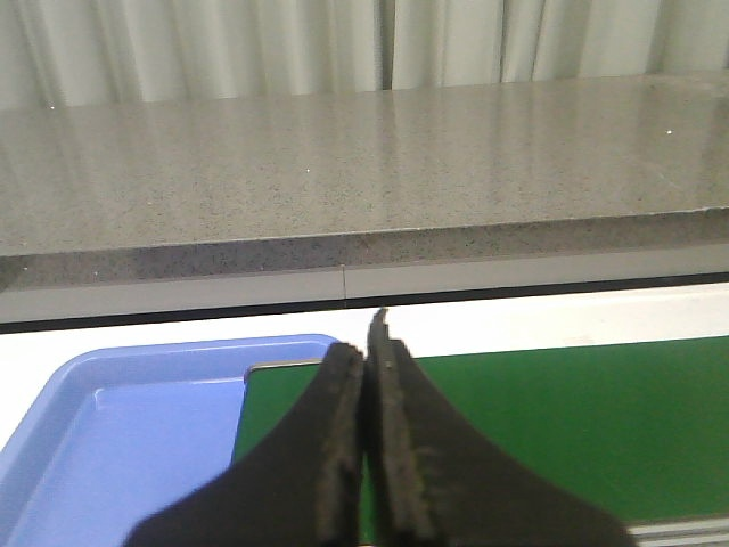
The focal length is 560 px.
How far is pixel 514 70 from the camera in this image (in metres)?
1.127

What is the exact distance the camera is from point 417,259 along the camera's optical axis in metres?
0.591

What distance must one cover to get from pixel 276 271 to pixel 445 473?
1.754ft

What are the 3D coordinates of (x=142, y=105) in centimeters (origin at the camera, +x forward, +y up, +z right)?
(112.0, 28.4, -44.3)

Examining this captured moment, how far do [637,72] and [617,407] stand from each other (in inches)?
38.18

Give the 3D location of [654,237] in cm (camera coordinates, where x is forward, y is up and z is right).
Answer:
(58.4, 1.1, 30.0)

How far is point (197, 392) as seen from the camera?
512 millimetres

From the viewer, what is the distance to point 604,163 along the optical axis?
2.293 feet

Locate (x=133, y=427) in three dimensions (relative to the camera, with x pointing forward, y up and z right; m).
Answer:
(0.479, -0.153, -0.197)

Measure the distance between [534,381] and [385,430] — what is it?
1.150 feet

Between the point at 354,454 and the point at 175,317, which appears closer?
the point at 354,454

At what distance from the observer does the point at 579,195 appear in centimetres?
61.8

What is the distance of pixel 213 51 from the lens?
1.087m

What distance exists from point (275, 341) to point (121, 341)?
0.181m

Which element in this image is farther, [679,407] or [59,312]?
[59,312]

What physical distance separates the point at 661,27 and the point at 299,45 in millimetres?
728

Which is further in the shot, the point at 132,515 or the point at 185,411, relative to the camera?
the point at 185,411

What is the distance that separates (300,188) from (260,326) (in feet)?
0.604

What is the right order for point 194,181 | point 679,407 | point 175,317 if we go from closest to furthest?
point 679,407 → point 175,317 → point 194,181

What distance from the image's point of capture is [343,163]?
758 mm

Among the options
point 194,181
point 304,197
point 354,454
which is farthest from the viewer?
point 194,181

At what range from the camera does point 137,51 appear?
1075mm

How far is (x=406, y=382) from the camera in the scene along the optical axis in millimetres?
95
